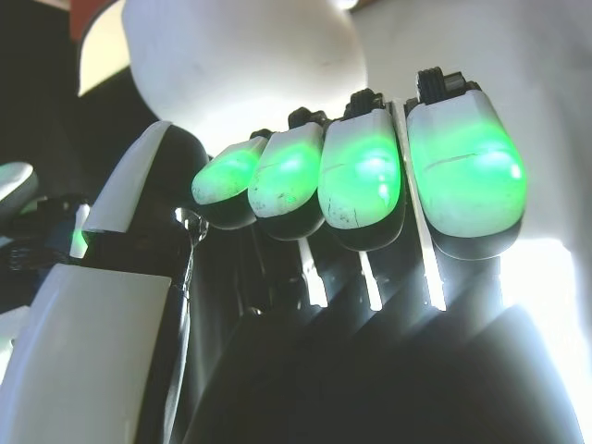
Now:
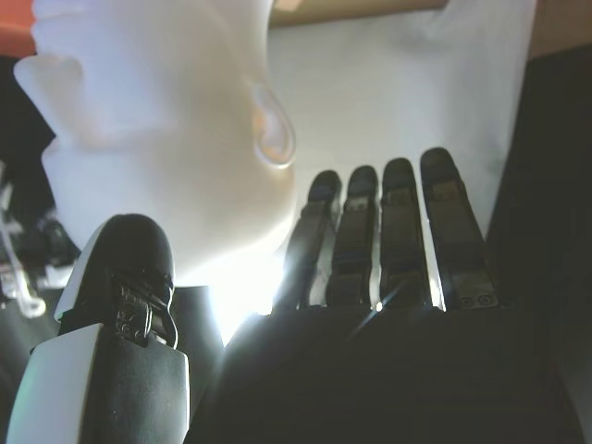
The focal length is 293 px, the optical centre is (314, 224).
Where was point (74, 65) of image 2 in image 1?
out of view
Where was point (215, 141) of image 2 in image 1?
out of view
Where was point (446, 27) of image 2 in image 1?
out of view
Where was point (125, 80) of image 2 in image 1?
out of view
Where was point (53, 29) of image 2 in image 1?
out of view
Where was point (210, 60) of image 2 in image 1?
out of view
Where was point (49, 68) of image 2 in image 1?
out of view
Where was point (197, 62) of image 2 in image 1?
out of view
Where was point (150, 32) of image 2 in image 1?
out of view
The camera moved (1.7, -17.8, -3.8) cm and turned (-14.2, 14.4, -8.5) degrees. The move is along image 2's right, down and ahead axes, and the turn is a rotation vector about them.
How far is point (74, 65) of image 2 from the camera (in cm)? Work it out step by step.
In image 1: out of view, so can't triangulate
Estimated depth ~ 14.3 cm
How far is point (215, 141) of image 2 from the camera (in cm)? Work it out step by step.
In image 1: out of view, so can't triangulate
Estimated depth ~ 17.6 cm
